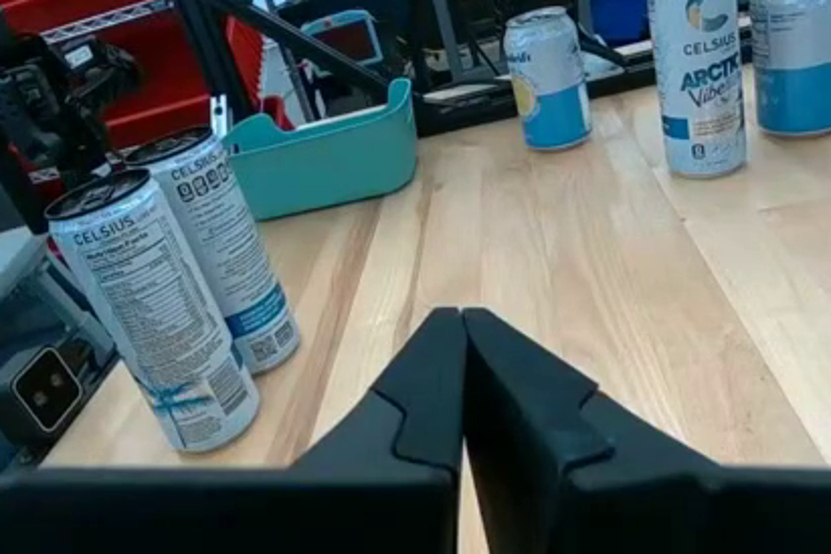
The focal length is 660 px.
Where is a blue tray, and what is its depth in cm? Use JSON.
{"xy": [336, 162], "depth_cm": 63.2}
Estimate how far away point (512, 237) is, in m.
0.498
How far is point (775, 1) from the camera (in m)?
0.468
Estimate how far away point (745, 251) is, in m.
0.399
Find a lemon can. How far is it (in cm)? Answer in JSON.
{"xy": [542, 41], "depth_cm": 57.5}
